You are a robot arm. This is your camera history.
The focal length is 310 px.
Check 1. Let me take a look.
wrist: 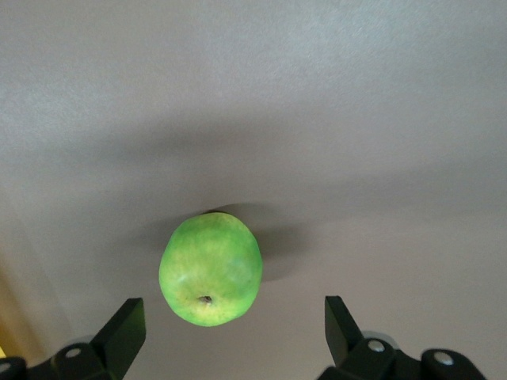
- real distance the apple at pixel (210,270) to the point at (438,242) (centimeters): 19.7
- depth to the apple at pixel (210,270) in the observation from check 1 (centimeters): 20.3
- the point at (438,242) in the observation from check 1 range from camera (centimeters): 26.2
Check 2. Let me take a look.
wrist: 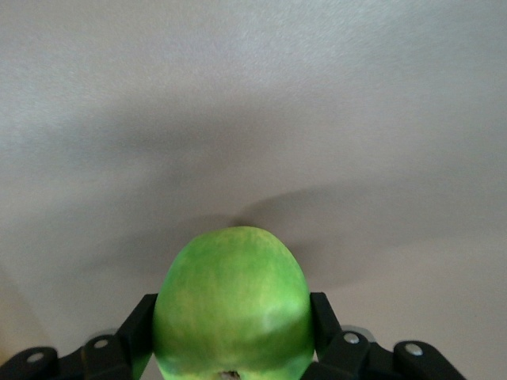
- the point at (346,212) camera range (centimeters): 19.8
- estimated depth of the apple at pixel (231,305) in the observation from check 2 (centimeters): 12.1
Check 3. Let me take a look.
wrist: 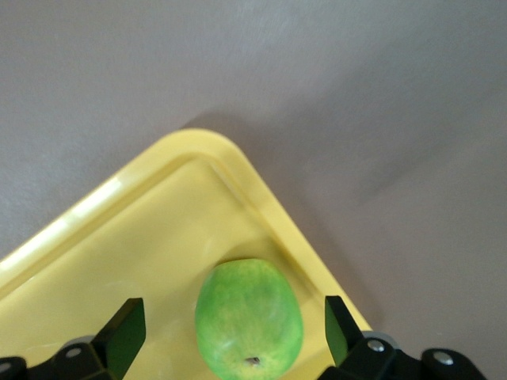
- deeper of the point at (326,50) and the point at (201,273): point at (201,273)
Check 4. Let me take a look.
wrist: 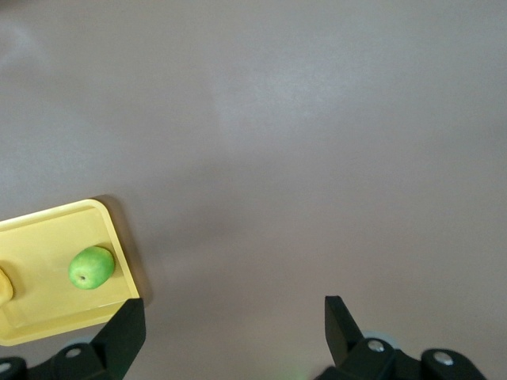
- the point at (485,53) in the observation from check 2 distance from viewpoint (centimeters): 16.5
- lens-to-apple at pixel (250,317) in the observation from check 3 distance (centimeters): 19.0
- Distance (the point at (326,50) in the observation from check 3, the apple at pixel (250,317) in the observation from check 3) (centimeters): 18.3
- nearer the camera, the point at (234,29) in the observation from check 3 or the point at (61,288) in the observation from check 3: point at (234,29) in the observation from check 3
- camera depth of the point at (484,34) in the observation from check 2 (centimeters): 16.2
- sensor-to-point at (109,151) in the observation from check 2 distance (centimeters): 18.4
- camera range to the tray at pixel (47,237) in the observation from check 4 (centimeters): 63.6
